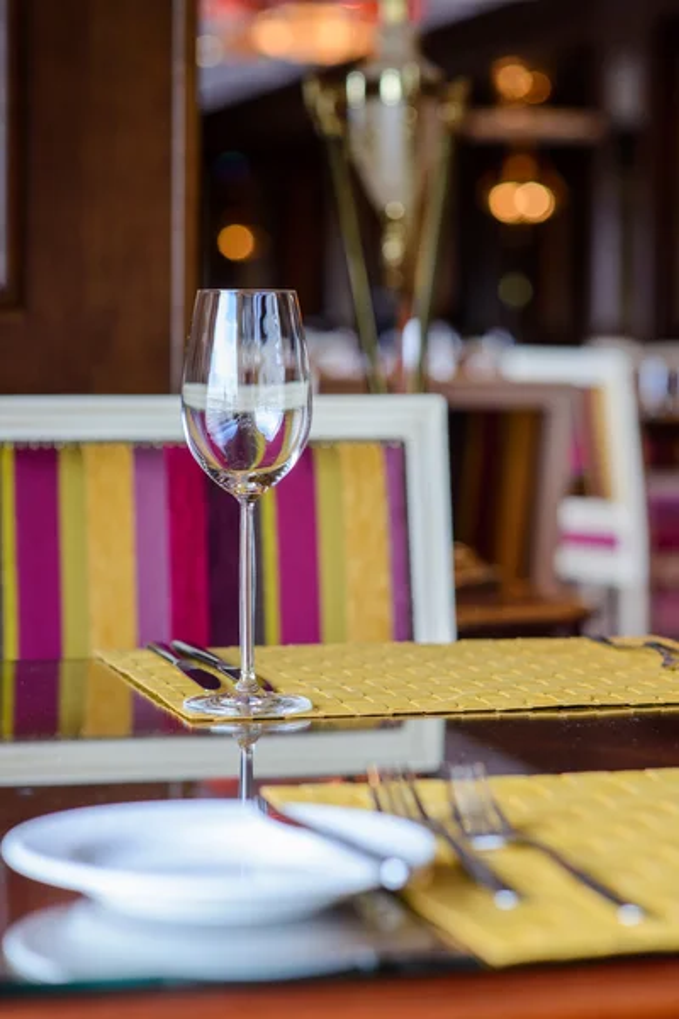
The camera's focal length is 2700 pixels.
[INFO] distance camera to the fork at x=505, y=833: 119.0 cm
